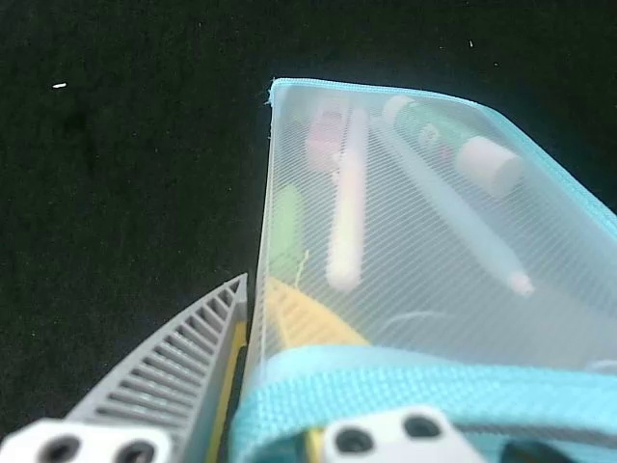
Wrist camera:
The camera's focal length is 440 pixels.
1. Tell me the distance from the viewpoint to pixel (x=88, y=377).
The range from the camera to pixel (x=88, y=377) is 244 mm.
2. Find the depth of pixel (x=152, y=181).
The distance between the lens and pixel (x=152, y=181) is 256 mm.
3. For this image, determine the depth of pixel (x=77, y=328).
Pixel (x=77, y=328) has a depth from the camera of 247 mm.
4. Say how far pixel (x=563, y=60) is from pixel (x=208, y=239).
The actual distance between pixel (x=563, y=60) and pixel (x=208, y=239) is close to 237 mm.
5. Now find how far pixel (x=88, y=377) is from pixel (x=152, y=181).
The segment joining pixel (x=152, y=181) and pixel (x=88, y=377) has a length of 115 mm.
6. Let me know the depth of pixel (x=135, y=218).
The distance between the lens and pixel (x=135, y=218) is 254 mm.
